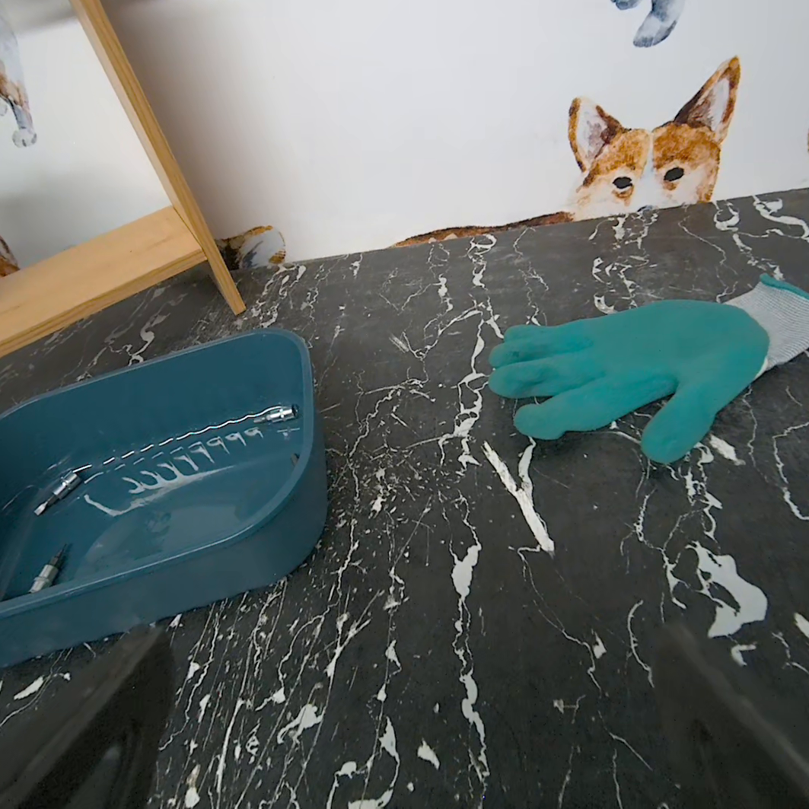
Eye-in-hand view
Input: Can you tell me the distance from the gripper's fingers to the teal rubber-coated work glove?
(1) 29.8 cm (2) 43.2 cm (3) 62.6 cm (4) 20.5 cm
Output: (1)
